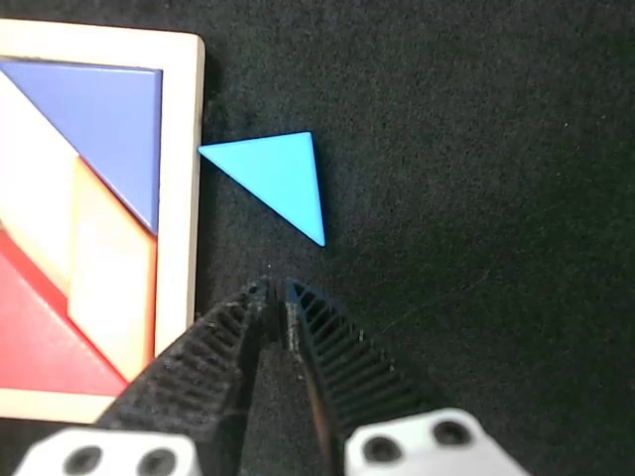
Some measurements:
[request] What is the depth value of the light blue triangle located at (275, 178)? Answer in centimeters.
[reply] Roughly 13 cm from the viewpoint.
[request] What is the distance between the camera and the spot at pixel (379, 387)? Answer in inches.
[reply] I'd estimate 4 in.
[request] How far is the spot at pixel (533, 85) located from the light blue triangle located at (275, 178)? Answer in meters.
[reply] Just about 0.08 m.
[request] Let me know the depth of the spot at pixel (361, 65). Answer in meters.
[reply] 0.14 m from the camera.
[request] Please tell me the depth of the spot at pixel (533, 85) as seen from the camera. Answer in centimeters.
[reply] Approximately 14 cm.
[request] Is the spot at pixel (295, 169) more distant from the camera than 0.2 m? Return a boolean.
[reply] False
